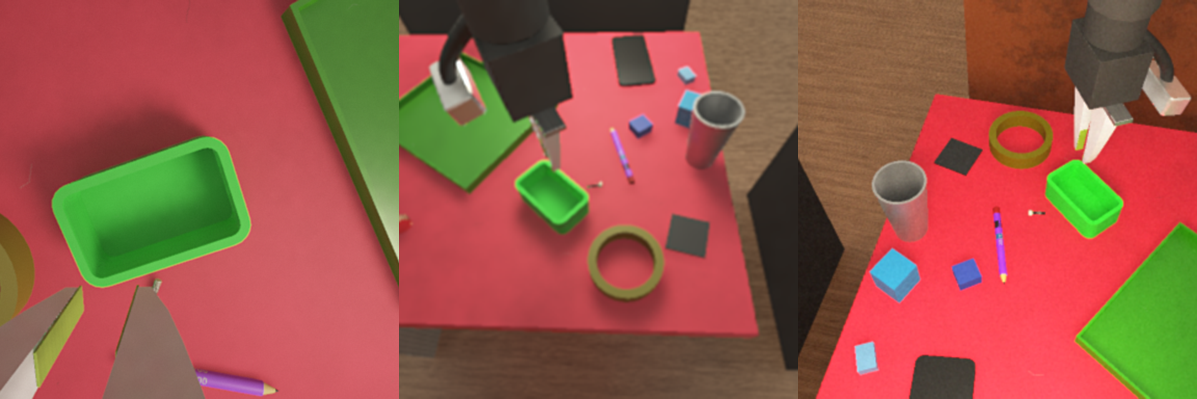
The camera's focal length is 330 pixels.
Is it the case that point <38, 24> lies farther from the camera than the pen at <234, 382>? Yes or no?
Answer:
No.
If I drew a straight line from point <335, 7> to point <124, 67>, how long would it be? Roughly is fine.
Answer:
13 cm.
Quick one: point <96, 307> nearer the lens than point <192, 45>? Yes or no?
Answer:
No.
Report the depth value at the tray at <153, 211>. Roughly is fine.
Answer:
21 cm.
